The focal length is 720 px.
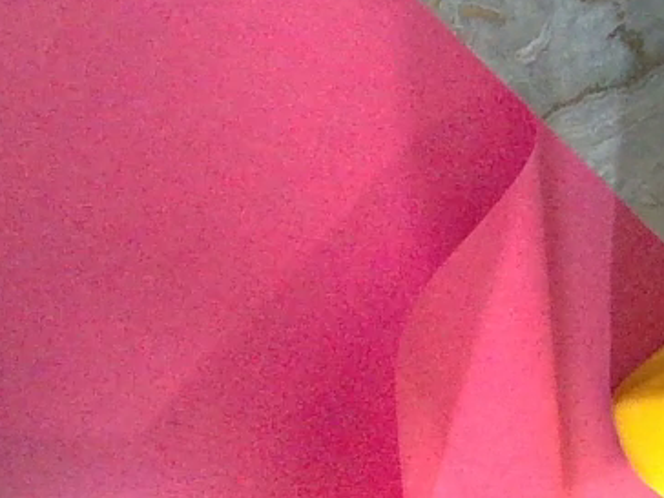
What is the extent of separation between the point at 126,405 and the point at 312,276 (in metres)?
0.033

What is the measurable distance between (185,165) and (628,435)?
86 mm

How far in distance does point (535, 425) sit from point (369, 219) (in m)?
0.046

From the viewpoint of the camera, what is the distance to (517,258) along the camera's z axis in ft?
0.394

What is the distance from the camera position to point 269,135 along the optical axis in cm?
11.0

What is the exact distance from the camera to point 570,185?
12.4cm

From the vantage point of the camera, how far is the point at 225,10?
109mm

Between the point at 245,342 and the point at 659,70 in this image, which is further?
the point at 659,70

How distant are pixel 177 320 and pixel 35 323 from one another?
0.061 ft

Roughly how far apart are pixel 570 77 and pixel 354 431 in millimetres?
72

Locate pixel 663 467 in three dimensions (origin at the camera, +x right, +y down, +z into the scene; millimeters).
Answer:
(54, 36, 112)

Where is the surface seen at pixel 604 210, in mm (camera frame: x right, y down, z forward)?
(49, -7, 125)

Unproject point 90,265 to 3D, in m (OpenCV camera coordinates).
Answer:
(-0.033, 0.002, 0.102)

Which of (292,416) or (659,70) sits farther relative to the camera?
(659,70)

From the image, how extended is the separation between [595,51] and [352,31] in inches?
1.80

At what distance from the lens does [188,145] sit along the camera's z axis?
0.106 metres

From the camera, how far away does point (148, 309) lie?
104 mm

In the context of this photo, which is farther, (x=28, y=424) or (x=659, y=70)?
(x=659, y=70)

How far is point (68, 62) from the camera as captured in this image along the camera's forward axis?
102 mm

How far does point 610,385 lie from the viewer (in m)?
0.124

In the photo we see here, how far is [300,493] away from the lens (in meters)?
0.108
